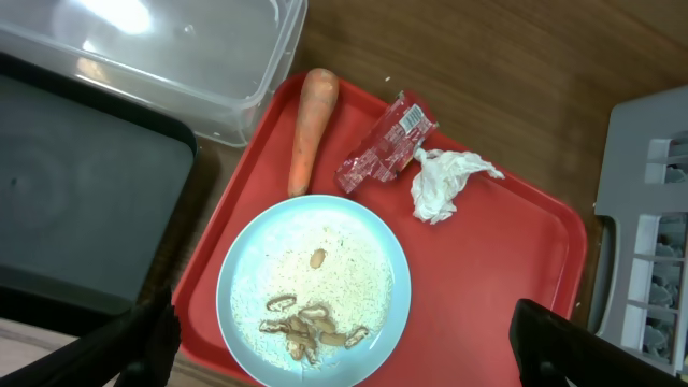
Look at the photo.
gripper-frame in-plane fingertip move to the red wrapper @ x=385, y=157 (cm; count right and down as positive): [4.2, 5.0]
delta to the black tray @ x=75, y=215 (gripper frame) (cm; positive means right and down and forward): [-23.3, 7.6, 19.0]
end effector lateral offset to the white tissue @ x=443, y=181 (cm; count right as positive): 10.2
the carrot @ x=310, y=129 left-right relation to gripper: left
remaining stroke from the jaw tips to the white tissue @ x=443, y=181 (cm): 25.9
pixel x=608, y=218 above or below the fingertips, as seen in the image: above
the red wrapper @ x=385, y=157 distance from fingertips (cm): 27.3
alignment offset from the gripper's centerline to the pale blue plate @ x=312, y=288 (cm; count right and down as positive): [-3.1, 15.8]
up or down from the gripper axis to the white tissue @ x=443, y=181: down
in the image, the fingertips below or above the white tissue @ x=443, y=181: below
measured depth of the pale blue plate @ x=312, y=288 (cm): 33.8
